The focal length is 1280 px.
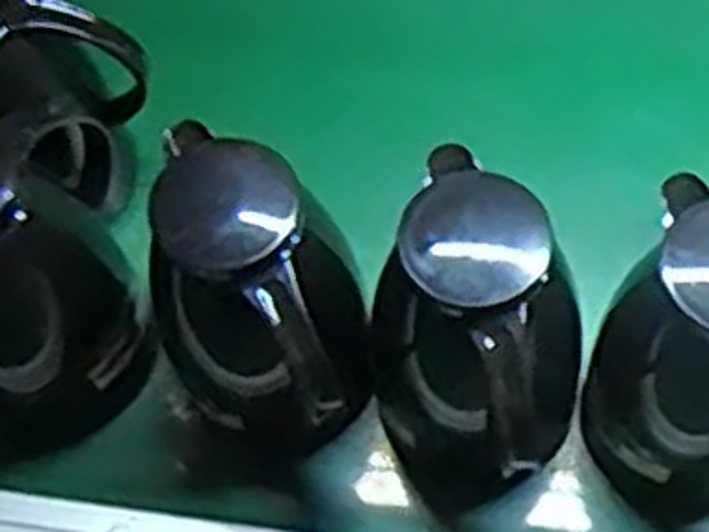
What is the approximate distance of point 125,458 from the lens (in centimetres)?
86.6

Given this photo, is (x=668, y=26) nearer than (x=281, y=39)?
Yes

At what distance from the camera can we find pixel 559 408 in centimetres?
78.2

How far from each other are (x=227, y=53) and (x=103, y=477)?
16.96 inches

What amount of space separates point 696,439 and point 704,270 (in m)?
0.123

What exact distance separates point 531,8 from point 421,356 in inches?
16.16

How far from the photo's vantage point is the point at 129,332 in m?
0.816

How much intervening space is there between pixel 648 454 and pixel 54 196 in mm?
386

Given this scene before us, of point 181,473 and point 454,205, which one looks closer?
point 454,205

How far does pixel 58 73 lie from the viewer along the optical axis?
803 millimetres

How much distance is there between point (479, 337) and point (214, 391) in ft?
0.660

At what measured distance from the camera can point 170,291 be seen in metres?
0.718

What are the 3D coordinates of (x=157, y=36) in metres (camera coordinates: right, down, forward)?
(-0.172, -0.201, 1.139)

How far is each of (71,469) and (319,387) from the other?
0.707ft

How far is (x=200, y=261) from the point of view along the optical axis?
65.9 centimetres

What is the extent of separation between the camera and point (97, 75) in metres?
0.816

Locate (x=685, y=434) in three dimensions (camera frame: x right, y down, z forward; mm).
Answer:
(187, 95, 713)

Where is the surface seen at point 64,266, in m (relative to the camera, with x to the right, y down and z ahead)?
(-0.165, 0.001, 0.742)

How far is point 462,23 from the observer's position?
104.6 cm

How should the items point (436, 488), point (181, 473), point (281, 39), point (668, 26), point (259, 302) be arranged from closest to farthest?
1. point (259, 302)
2. point (436, 488)
3. point (181, 473)
4. point (668, 26)
5. point (281, 39)

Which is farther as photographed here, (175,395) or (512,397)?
(175,395)

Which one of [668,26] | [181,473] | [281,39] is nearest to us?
[181,473]

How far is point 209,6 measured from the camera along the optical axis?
112.6cm
